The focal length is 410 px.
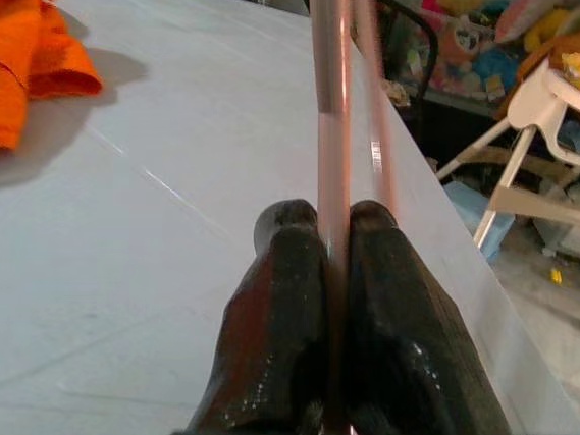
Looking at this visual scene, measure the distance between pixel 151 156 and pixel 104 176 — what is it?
0.033 meters

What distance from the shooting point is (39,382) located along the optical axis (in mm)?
127

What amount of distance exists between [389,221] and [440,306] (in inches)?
0.89

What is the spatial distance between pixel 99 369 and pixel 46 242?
0.214 feet

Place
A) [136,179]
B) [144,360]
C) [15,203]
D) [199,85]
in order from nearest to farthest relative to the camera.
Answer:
[144,360] < [15,203] < [136,179] < [199,85]

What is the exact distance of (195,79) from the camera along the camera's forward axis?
0.352 metres

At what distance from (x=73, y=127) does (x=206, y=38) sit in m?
0.265

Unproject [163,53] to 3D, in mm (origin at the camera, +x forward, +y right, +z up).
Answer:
(385, -116, 151)

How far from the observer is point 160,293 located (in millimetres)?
164

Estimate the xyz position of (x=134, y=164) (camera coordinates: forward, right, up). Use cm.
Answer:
(23.0, -8.6, 2.9)

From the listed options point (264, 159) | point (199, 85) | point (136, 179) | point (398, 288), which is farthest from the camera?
point (199, 85)

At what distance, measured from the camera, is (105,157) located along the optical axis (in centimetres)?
22.9

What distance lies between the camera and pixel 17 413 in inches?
4.68

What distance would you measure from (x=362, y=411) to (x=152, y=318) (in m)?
0.107

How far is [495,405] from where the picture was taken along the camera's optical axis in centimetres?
6.3

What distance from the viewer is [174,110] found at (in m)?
0.296

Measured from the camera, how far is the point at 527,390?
0.167 meters

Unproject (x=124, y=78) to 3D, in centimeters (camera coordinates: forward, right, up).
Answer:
(31.7, -12.5, 10.5)

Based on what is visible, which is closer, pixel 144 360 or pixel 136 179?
pixel 144 360

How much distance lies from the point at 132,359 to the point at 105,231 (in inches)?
2.63

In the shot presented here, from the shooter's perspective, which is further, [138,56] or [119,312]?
[138,56]

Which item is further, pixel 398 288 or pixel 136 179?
pixel 136 179

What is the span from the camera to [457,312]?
66 millimetres
